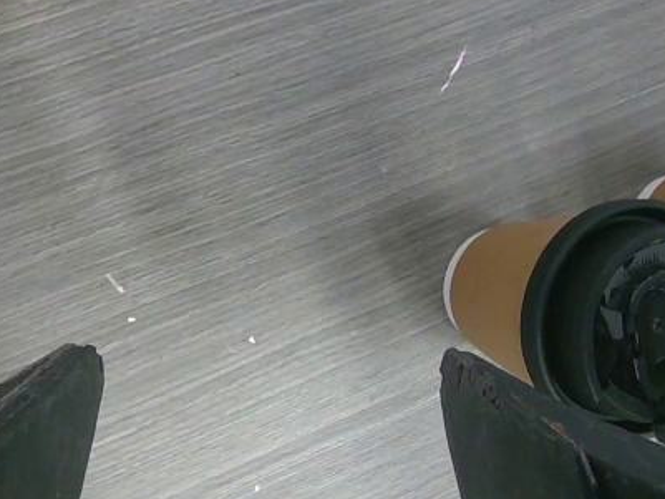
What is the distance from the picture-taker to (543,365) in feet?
0.756

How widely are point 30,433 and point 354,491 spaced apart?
0.245 m

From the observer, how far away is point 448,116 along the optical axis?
1.048 feet

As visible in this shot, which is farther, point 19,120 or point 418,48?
point 418,48

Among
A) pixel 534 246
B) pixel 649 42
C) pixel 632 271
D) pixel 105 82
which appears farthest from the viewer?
pixel 649 42

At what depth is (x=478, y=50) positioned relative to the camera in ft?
1.053

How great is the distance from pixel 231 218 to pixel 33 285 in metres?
0.090

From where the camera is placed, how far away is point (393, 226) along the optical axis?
0.316 metres

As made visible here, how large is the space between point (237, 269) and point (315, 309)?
1.65 inches

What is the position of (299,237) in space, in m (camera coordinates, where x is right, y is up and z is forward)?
(-0.016, 0.005, 0.302)

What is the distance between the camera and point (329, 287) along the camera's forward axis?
0.308 metres

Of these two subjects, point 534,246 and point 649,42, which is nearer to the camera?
point 534,246

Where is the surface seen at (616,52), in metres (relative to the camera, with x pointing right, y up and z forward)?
(0.143, 0.099, 0.343)

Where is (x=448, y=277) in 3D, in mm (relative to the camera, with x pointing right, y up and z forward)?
(56, -14, 323)

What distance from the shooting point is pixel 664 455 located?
0.088m

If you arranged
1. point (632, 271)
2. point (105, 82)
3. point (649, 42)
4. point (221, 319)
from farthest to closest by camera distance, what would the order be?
point (649, 42) → point (221, 319) → point (105, 82) → point (632, 271)

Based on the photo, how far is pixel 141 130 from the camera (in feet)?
0.912

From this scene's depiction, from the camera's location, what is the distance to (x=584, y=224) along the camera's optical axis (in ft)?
0.773

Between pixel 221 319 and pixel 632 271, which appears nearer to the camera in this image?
pixel 632 271

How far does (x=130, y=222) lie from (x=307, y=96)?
0.098m

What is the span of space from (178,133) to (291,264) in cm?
7.7

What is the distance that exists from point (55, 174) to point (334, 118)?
0.126 meters

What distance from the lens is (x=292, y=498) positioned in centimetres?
31.2
